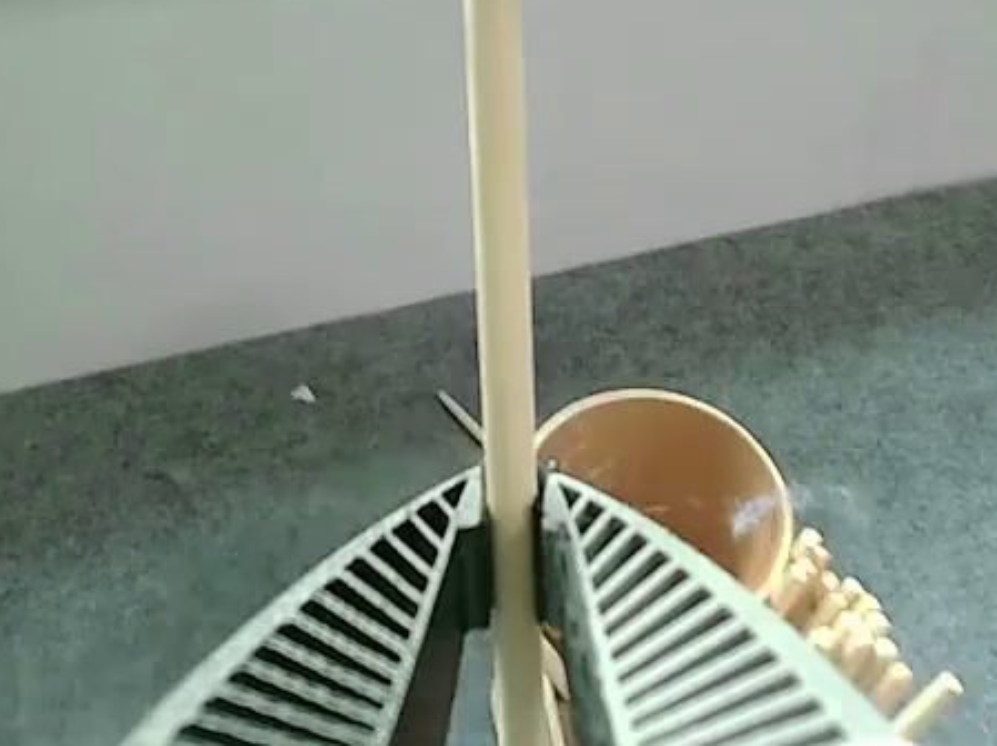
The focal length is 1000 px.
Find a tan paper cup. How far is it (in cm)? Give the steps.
Location: (662, 451)
Edges: (576, 403), (791, 533)
Size in pixels = √((791 − 576)² + (533 − 403)²) = 251 px
Real size ≈ 6.8 cm
Distance from the camera = focal length × real size ÷ size in pixels = 1000 × 6.8 ÷ 251 = 27.1 cm
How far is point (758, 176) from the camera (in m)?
0.589
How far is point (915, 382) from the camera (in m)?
0.545
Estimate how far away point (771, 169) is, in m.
0.590
